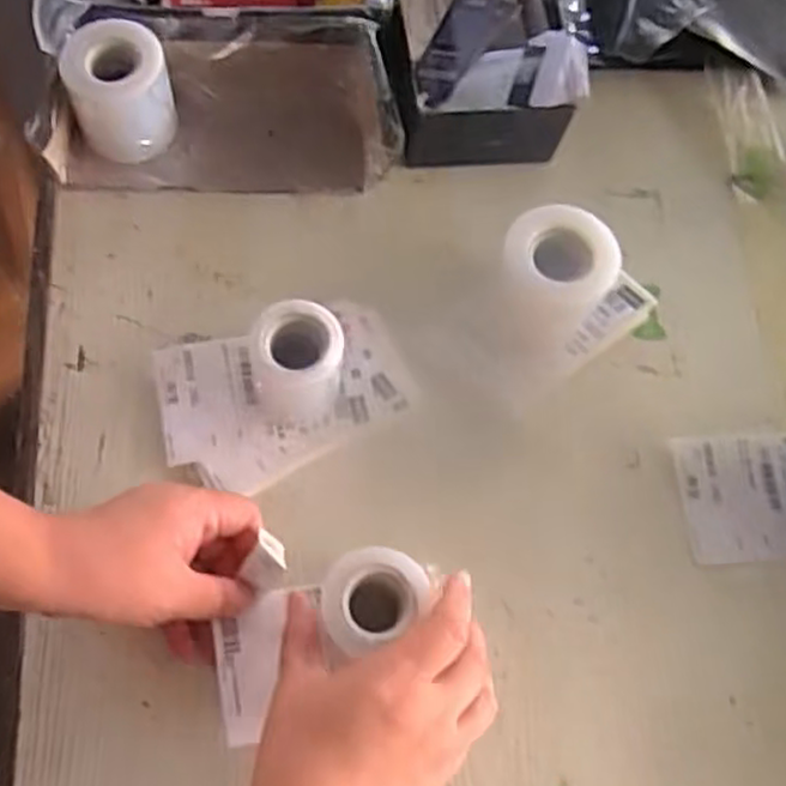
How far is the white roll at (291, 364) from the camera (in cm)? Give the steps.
Edges: (297, 299), (297, 429)
Physical size ~ 7.6 cm
Size in pixels = 429 - 299 = 130 px
Focal length ~ 850 px
Distance = focal length * physical size / size in pixels = 850 * 7.6 / 130 = 49.7 cm
